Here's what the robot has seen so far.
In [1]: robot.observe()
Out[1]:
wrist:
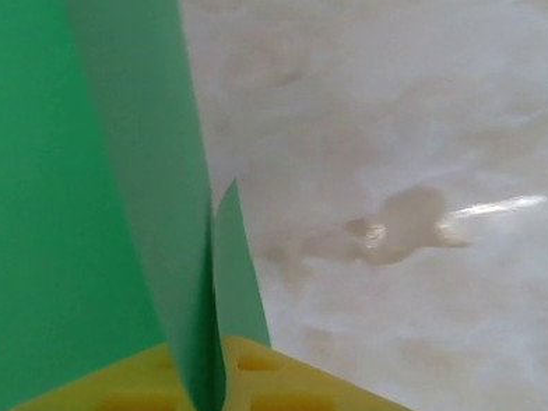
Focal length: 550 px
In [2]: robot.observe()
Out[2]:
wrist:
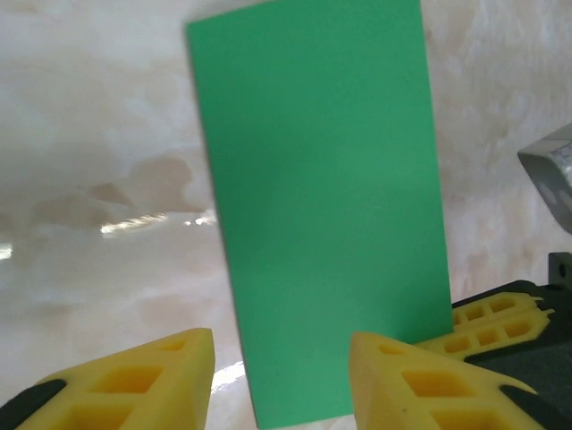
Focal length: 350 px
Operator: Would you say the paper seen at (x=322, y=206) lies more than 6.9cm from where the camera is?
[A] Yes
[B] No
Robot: [A]
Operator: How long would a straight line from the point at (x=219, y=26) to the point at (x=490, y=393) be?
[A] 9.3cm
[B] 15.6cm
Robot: [B]
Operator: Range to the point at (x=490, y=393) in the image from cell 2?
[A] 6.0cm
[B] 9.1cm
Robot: [A]
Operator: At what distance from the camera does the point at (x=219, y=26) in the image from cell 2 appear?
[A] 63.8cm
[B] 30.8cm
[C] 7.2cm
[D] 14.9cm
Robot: [D]
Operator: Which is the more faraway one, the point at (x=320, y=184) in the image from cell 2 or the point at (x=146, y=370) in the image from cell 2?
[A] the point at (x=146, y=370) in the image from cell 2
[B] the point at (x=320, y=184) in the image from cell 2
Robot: [B]
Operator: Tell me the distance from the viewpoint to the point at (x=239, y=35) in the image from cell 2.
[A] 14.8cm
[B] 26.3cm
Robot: [A]
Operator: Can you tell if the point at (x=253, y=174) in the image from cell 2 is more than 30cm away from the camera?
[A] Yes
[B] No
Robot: [B]
